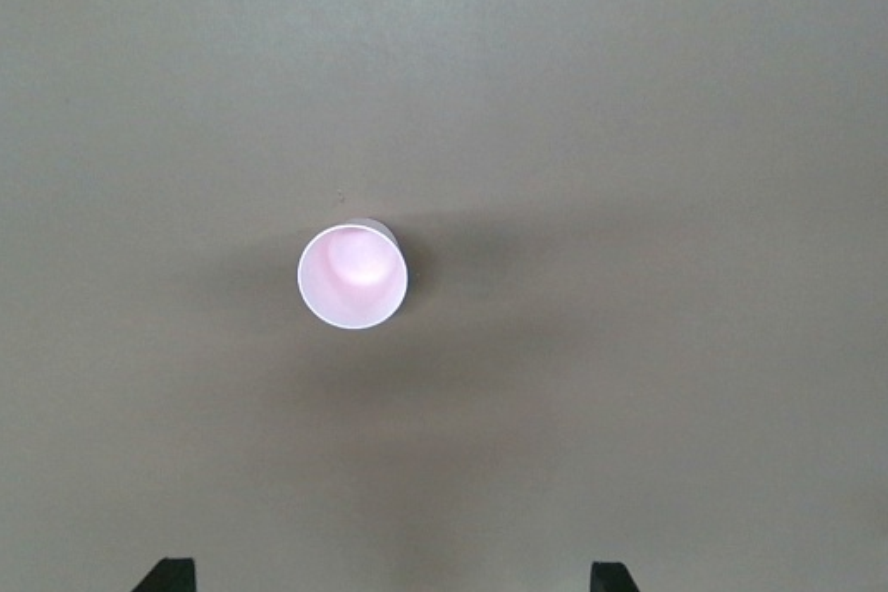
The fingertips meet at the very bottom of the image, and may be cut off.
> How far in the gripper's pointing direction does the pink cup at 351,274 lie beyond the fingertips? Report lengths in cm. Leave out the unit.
37.9
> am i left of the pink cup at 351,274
nope
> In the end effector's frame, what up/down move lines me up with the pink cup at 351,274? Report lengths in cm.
up by 6.9
